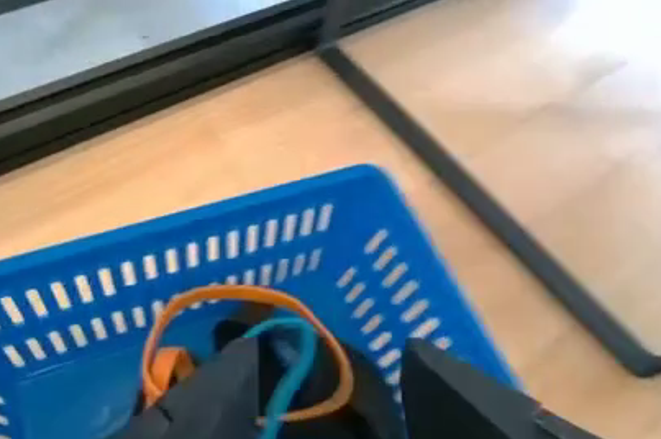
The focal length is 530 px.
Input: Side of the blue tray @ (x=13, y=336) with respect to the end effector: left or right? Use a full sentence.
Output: To center on the blue tray, the arm must translate left.
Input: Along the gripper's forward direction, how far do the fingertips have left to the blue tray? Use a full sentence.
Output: Ignoring sideways offset, the blue tray is ahead of the fingertips along the gripper's axis by 5.1 centimetres.
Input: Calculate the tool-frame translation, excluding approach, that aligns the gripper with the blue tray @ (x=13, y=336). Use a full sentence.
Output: To line the gripper up with the blue tray @ (x=13, y=336) in its own frame, it should move 9.3 centimetres left and 2.0 centimetres down.
